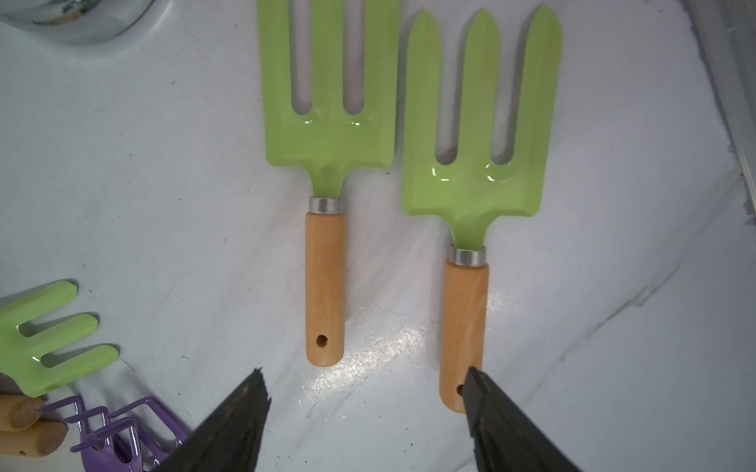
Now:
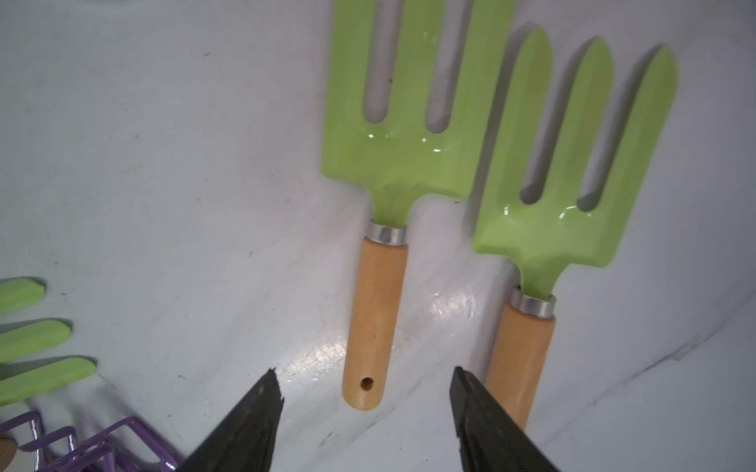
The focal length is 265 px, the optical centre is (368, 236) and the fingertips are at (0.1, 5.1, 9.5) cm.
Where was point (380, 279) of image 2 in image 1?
[319, 244]
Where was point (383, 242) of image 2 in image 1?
[321, 212]
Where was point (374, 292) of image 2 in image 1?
[316, 256]
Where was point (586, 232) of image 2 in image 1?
[509, 185]
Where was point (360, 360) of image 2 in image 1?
[313, 320]
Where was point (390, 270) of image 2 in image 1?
[327, 235]
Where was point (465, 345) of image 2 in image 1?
[421, 307]
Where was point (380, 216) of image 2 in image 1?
[319, 192]
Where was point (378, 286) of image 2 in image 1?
[318, 251]
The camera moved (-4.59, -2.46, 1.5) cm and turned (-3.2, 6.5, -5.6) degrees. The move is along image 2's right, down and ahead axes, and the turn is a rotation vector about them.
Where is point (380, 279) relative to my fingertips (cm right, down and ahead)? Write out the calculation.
Match in image 1: (319, 244)
Lens distortion: small
With the camera's turn undone = (319, 244) rotated by (3.2, -6.5, 5.6) degrees = (287, 223)
Shift in x = 287 - 380 = -93 px
Pixels from centre = 287 - 368 = -81 px
Depth = (focal length * move right - pixels from centre * move ahead) / shift = (265 * (-4.59) - (-81) * 1.5) / (-93) = (-1216.35 - (-121.5)) / (-93) = -1094.85 / (-93) = 11.8 cm
Right of the camera = (x - centre x) * depth / focal length = (380 - 368) * 11.8 / 265 = 0.5 cm
Down from the camera = (y - centre y) * depth / focal length = (279 - 236) * 11.8 / 265 = 1.9 cm
Offset = (right, down, depth) - fingertips = (0.5, 1.9, 11.8) - (0.1, 5.1, 9.5) = (0.4, -3.2, 2.3) cm
If I closed now, would that point be between the fingertips? no
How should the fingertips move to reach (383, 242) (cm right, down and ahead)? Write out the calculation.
Match in image 1: (321, 212)
Lens distortion: small
With the camera's turn undone = (321, 212) rotated by (3.2, -6.5, 5.6) degrees = (292, 190)
Shift in x = 292 - 383 = -91 px
Pixels from centre = 292 - 368 = -76 px
Depth = (focal length * move right - pixels from centre * move ahead) / shift = (265 * (-4.59) - (-76) * 1.5) / (-91) = (-1216.35 - (-114)) / (-91) = -1102.35 / (-91) = 12.1 cm
Right of the camera = (x - centre x) * depth / focal length = (383 - 368) * 12.1 / 265 = 0.7 cm
Down from the camera = (y - centre y) * depth / focal length = (242 - 236) * 12.1 / 265 = 0.3 cm
Offset = (right, down, depth) - fingertips = (0.7, 0.3, 12.1) - (0.1, 5.1, 9.5) = (0.6, -4.8, 2.6) cm
If I closed now, would that point be between the fingertips? no
